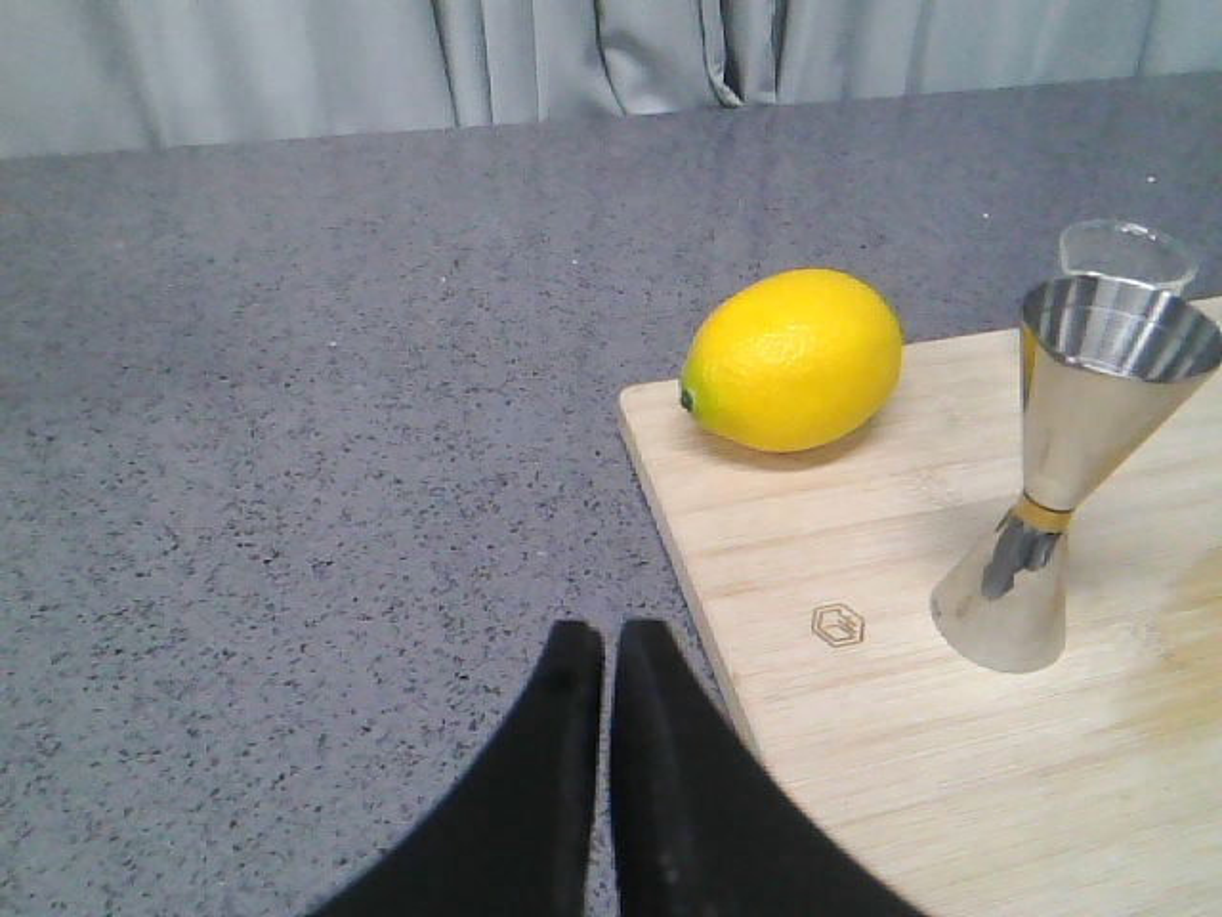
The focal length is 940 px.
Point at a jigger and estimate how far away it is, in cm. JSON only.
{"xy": [1117, 352], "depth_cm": 24.9}
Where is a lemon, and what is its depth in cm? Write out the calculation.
Position in the image: (791, 363)
Edge pixels: (699, 327), (891, 391)
Apparent size = √((891 - 699)² + (391 - 327)²) = 202 px
Real size ≈ 7.6 cm
Distance = focal length · real size / apparent size = 940 · 7.6 / 202 = 35.4 cm
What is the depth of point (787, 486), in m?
0.359
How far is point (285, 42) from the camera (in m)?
0.615
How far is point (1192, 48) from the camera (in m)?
0.746
